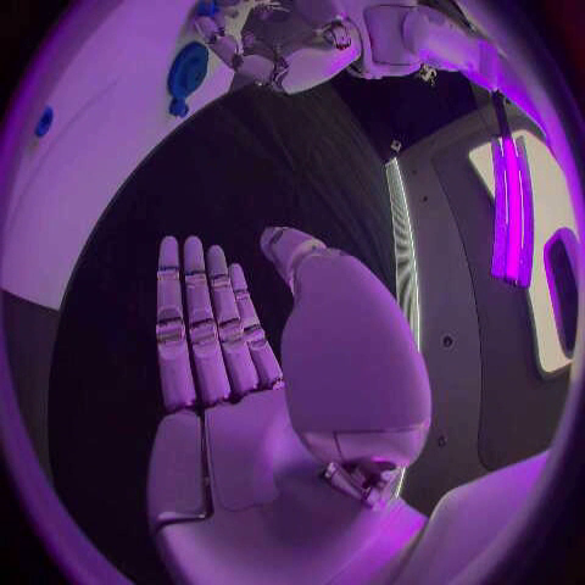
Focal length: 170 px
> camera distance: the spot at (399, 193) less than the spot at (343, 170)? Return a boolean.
false
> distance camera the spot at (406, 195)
1.80 meters
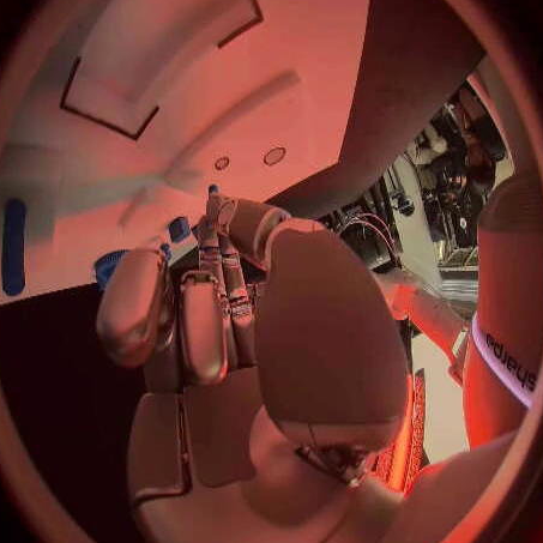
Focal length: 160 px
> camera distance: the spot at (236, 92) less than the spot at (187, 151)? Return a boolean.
true
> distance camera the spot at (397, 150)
0.23 meters
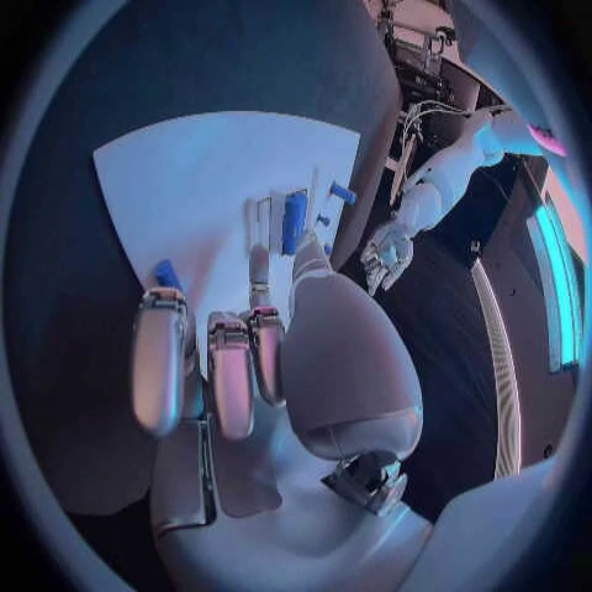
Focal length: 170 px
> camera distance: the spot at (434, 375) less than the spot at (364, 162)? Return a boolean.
false
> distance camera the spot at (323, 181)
0.24 meters
